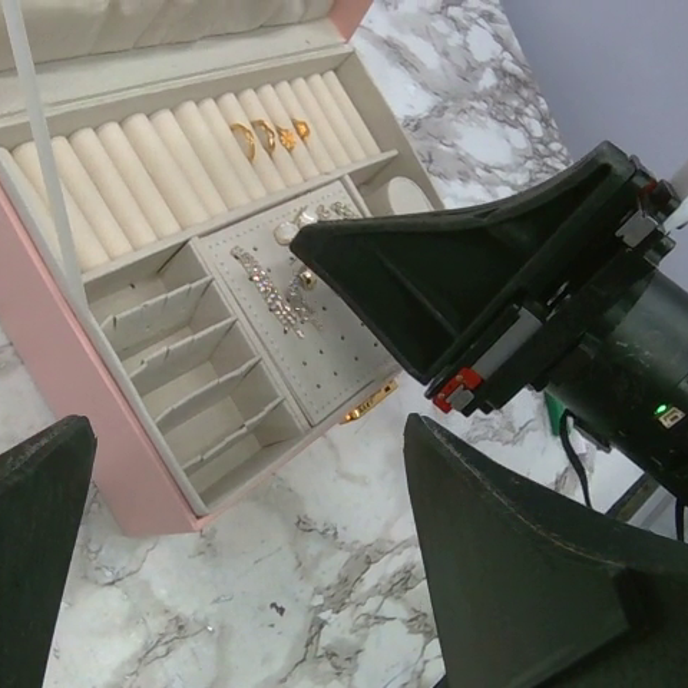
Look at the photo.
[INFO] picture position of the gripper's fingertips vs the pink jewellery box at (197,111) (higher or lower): lower
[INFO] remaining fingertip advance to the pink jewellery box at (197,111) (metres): 0.20
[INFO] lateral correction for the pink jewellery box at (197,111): left
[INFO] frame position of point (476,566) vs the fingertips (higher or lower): lower
